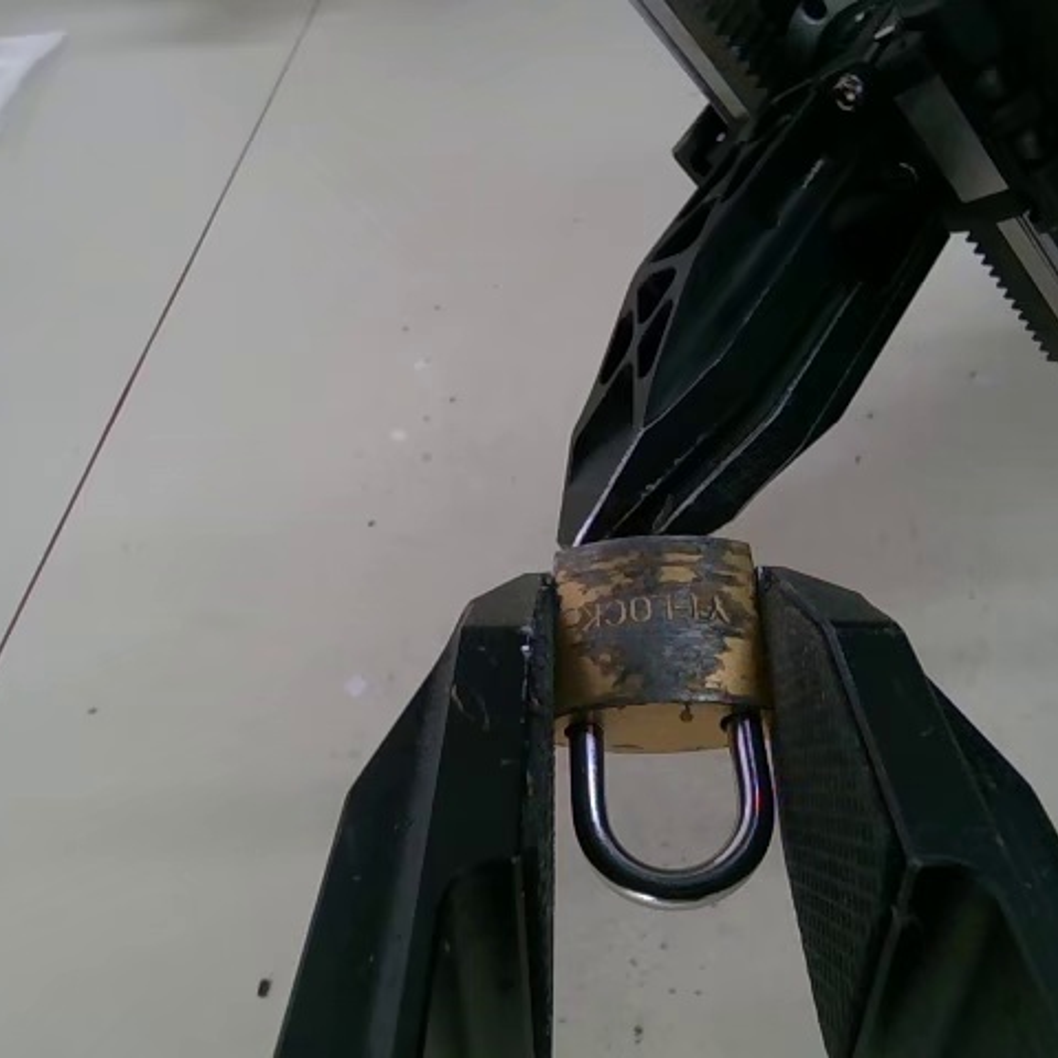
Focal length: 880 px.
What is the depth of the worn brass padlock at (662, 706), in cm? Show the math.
True size ≈ 3.7 cm
Opposite edges: (658, 539), (667, 904)
Size in the image = √((667 - 658)² + (904 - 539)²) = 365 px
Distance = focal length × true size / size in the image = 880 × 3.7 / 365 = 8.9 cm
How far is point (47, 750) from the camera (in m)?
0.207
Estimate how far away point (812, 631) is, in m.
0.080
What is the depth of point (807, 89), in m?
0.120
